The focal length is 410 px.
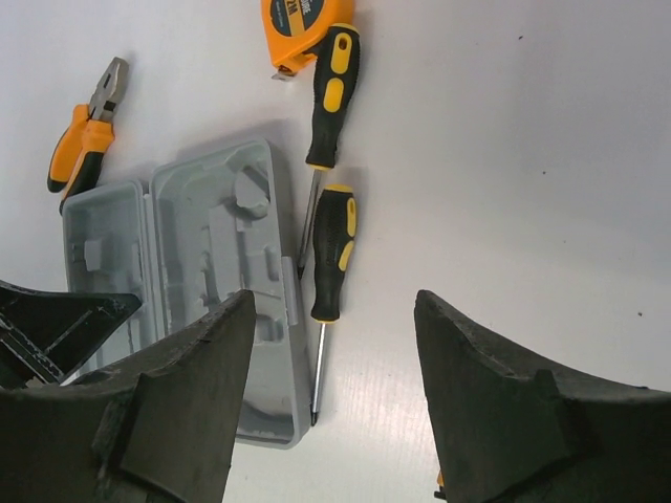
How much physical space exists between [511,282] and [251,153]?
0.592ft

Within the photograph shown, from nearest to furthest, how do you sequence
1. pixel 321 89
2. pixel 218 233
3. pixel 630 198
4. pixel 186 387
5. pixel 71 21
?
pixel 186 387
pixel 630 198
pixel 321 89
pixel 218 233
pixel 71 21

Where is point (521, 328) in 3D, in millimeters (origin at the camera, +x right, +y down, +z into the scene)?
(94, 40, 210)

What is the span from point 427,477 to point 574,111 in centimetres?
21.2

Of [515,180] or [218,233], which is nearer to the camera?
[515,180]

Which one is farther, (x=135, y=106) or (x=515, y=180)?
(x=135, y=106)

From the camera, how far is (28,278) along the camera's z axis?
0.456 meters

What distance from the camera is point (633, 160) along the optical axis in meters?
0.185

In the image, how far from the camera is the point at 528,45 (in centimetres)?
20.5

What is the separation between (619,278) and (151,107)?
358 mm

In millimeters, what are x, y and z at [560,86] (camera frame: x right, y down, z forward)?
(109, -81, 199)

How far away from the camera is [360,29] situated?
25.1 cm

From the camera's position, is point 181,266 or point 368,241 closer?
point 368,241

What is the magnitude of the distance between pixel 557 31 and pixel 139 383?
23.2 cm

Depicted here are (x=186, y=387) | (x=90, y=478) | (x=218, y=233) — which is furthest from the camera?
(x=218, y=233)

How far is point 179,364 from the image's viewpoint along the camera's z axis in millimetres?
82

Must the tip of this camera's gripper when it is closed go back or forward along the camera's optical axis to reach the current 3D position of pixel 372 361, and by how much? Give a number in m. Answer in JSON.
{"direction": "forward", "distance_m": 0.102}

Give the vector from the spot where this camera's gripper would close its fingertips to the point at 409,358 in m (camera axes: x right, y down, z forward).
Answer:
(0.043, 0.046, 0.090)

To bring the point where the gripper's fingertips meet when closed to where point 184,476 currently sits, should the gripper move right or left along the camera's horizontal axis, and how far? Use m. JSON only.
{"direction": "left", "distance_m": 0.028}

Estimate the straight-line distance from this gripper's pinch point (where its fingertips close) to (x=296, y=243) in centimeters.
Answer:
12.6

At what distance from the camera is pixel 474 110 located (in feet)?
0.719

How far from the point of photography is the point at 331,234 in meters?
0.232

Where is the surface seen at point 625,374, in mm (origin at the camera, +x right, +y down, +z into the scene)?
(133, 57, 188)

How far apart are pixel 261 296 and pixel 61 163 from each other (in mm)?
272

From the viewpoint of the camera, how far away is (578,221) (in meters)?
0.197

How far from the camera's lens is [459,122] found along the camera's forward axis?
22.3 centimetres

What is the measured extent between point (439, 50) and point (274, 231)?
145mm
